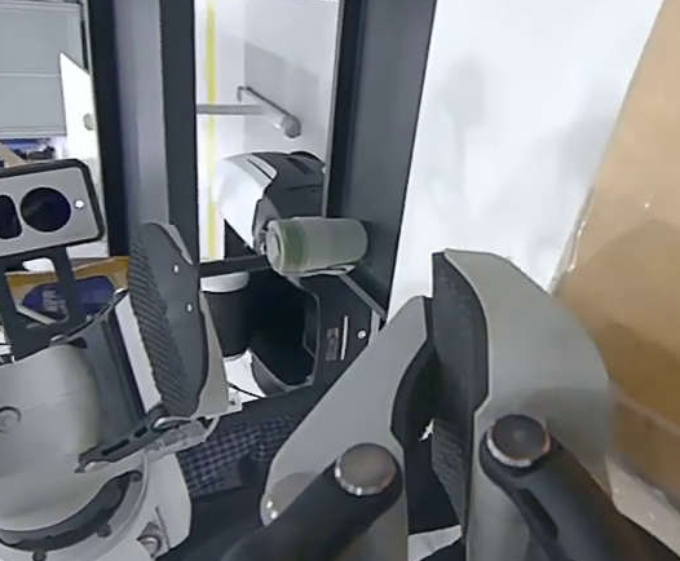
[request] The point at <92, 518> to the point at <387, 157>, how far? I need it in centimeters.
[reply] 65.9 centimeters
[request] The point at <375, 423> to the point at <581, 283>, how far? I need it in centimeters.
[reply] 6.4 centimeters
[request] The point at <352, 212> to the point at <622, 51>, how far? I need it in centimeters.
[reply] 66.8 centimeters
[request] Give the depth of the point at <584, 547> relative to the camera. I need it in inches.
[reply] 2.6 inches
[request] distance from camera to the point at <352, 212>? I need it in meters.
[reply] 0.950 meters
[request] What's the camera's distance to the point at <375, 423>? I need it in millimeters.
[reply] 98 millimeters
